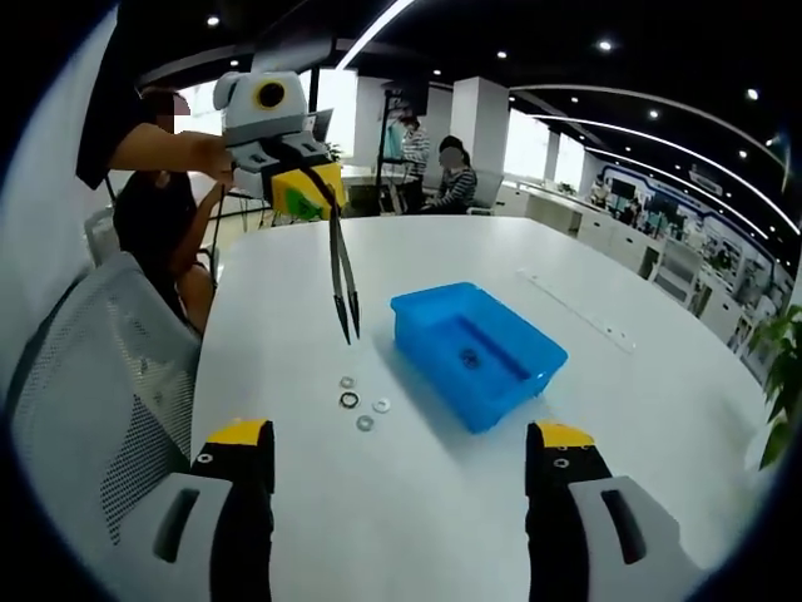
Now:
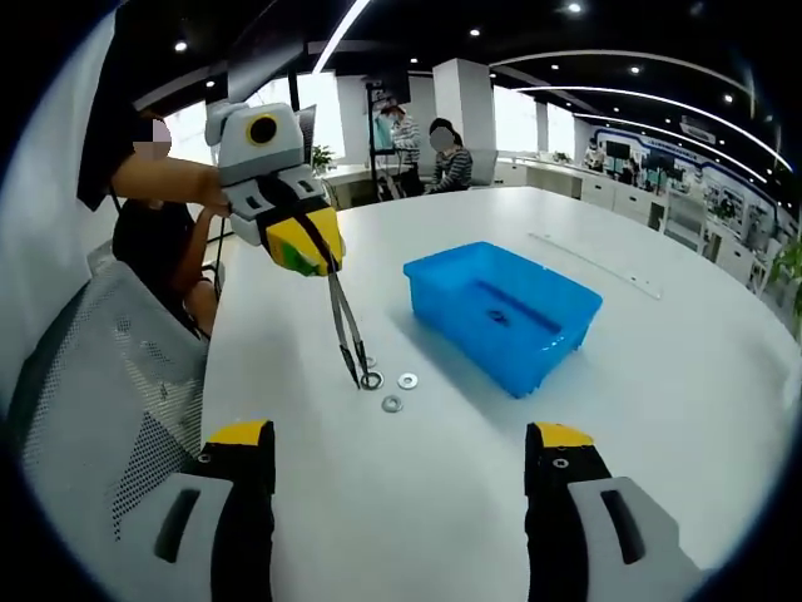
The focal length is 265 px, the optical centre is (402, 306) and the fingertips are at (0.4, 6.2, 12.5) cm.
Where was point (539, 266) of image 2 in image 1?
[516, 316]
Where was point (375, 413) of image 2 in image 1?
[350, 430]
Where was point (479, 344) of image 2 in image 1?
[449, 381]
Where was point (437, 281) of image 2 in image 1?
[420, 317]
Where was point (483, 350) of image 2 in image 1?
[451, 387]
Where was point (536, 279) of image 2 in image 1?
[512, 327]
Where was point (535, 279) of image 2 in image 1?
[511, 327]
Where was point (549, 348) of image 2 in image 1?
[512, 392]
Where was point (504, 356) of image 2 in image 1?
[469, 395]
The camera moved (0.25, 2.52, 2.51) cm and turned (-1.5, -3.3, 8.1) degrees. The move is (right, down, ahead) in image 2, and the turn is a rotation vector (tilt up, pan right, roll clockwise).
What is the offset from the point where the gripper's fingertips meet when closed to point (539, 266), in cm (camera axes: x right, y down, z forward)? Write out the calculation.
Same point in image 1: (516, 316)
Lens distortion: too large to triangulate
Depth ≈ 24.8 cm
Right of the camera ≈ 14.3 cm
Down from the camera ≈ -4.1 cm
From the fingertips = (right, down, depth) - fingertips = (14.3, -4.1, 24.8) - (0.4, 6.2, 12.5) = (13.9, -10.3, 12.3) cm
Would closing now pinch that exact spot? no
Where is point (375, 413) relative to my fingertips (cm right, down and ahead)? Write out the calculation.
Same point in image 1: (350, 430)
Lens distortion: too large to triangulate
Depth ≈ 18.4 cm
Right of the camera ≈ -2.0 cm
Down from the camera ≈ 7.9 cm
From the fingertips = (right, down, depth) - fingertips = (-2.0, 7.9, 18.4) - (0.4, 6.2, 12.5) = (-2.4, 1.7, 5.9) cm
Would closing now pinch that exact spot? no
